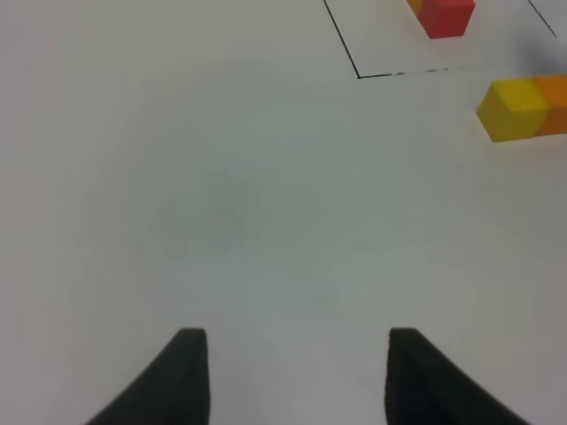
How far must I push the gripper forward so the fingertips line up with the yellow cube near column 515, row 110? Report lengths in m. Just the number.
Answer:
0.369
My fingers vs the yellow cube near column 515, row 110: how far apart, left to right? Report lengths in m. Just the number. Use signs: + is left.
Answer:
-0.197
